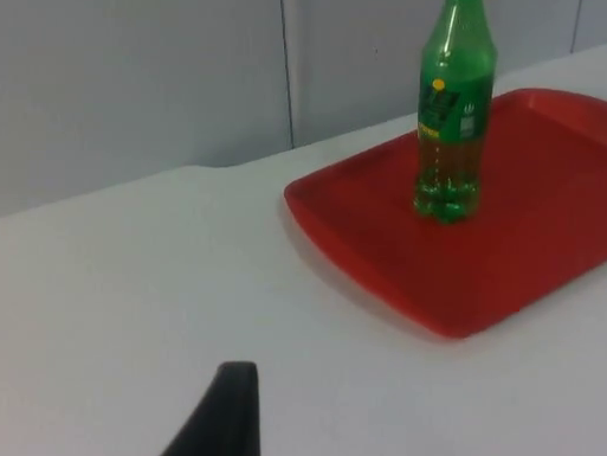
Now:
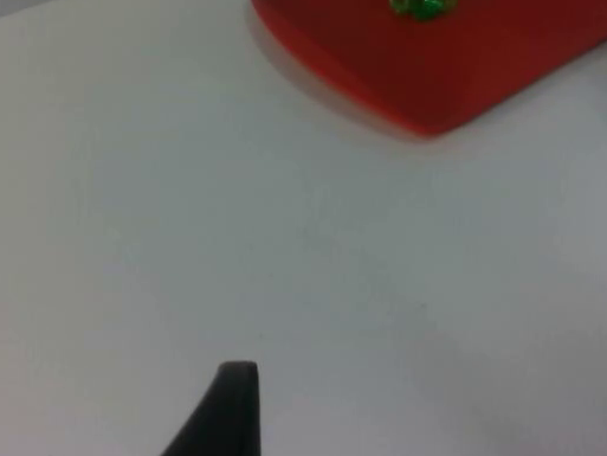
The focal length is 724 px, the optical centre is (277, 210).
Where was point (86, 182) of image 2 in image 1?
[118, 369]
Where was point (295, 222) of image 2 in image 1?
[319, 422]
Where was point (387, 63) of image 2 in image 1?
[412, 264]
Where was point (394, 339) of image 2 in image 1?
out of view
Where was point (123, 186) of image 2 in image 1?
[153, 375]
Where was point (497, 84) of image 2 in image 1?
[518, 291]
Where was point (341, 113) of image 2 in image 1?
[367, 310]
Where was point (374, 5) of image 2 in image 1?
[399, 207]
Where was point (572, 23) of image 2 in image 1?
[589, 234]
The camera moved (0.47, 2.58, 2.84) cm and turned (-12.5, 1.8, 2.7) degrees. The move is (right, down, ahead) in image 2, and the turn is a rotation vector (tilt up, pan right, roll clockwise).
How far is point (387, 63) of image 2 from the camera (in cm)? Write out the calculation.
Same point in image 1: (412, 264)
Lens distortion: small
Corrected for the turn = (412, 264) rotated by (12.5, -1.8, -2.7) degrees = (388, 99)
Disparity in y = 99 - 63 = 36 px
Pixels from centre = 99 - 210 = -111 px
Depth = (focal length · move down - pixels from centre · move ahead) / disparity = (724 · 2.58 - (-111) · 2.84) / 36 = (1867.92 - (-315.24)) / 36 = 2183.16 / 36 = 60.6 cm
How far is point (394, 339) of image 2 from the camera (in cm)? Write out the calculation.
Same point in image 1: out of view, so can't triangulate
Estimated depth ≈ 44.8 cm
